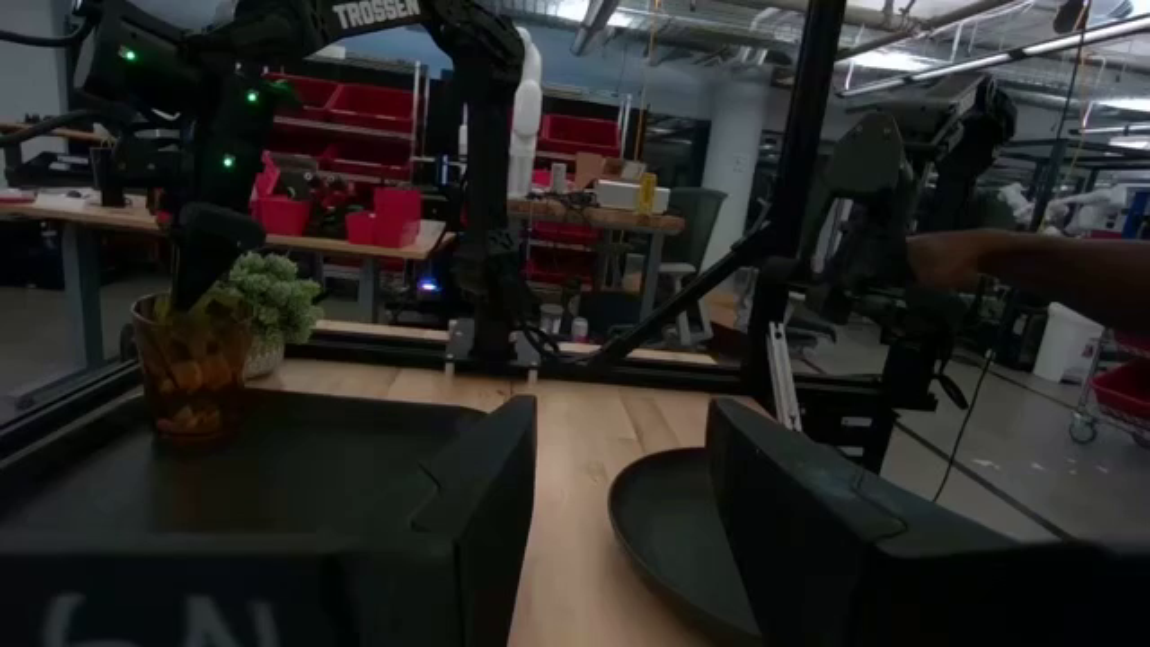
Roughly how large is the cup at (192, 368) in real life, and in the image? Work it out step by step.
True span ≈ 12.0 cm
Edges: (192, 310), (192, 444)
Apparent span = 444 - 310 = 134 px
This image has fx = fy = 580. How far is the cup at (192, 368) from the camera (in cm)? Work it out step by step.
Depth = focal length × true span / apparent span = 580 × 12.0 / 134 = 51.9 cm
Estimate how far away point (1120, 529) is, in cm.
249.7
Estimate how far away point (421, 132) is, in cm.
355.2
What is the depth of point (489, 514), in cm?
6.7
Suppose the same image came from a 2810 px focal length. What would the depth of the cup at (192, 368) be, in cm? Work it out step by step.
Depth = focal length × true span / apparent span = 2810 × 12.0 / 134 = 251.6 cm
